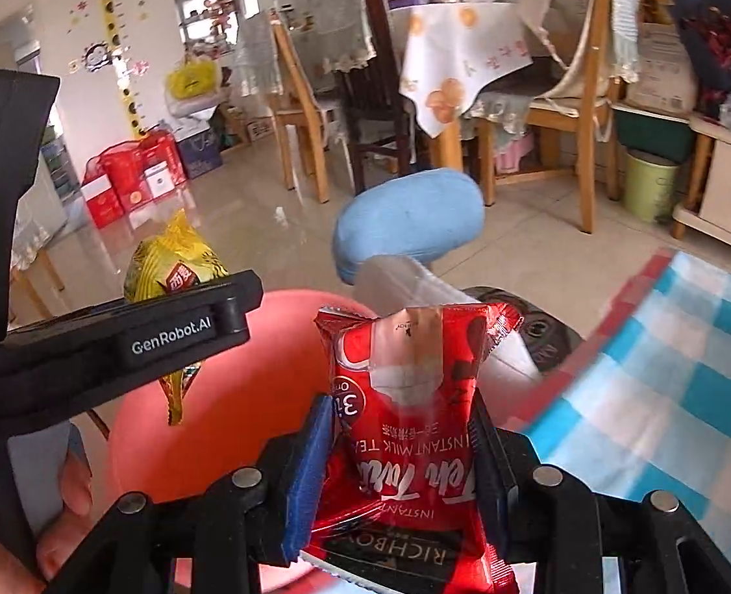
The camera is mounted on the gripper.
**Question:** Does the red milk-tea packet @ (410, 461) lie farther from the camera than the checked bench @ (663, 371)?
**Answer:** No.

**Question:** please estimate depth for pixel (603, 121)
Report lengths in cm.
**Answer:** Looks like 112.5 cm.

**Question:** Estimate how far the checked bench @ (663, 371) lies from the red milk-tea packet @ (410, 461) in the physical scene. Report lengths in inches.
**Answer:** Around 10.2 in.

